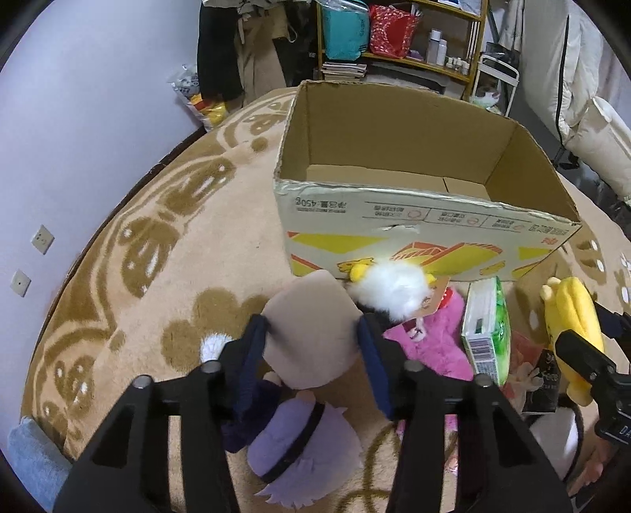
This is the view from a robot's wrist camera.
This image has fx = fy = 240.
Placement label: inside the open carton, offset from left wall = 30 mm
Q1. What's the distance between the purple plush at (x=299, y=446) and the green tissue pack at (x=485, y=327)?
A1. 128 mm

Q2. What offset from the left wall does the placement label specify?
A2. 30 mm

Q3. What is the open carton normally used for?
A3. Storing or transporting goods

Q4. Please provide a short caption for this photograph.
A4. Robot gripper above assorted soft toys

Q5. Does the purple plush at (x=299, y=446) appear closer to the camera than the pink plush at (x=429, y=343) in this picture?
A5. Yes

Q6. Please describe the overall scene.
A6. A black gripper reaches over a beige patterned blanket on which several soft toys, a green and white packet and an open cardboard box are placed. A second black gripper is visible at the right edge. In the background there are a pale wall with outlets, hanging clothes and a shelf holding bags and bottles.

